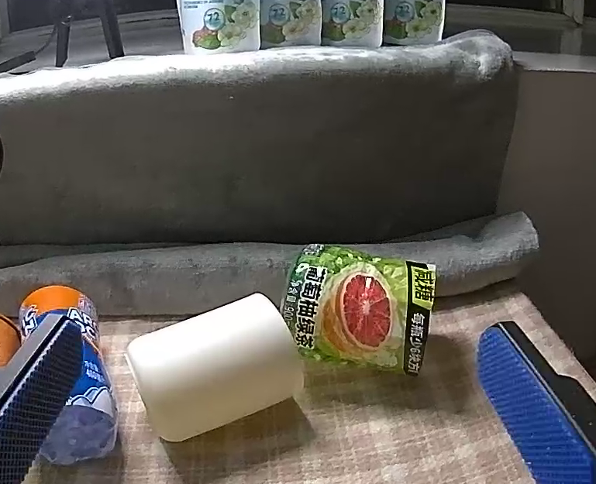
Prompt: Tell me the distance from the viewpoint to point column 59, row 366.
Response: About 9.8 cm.

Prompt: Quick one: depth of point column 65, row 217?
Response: About 38.4 cm.

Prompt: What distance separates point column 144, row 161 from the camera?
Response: About 37.1 cm.

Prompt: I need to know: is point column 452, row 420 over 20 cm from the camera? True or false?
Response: True.

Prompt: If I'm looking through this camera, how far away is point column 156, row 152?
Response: About 36.9 cm.

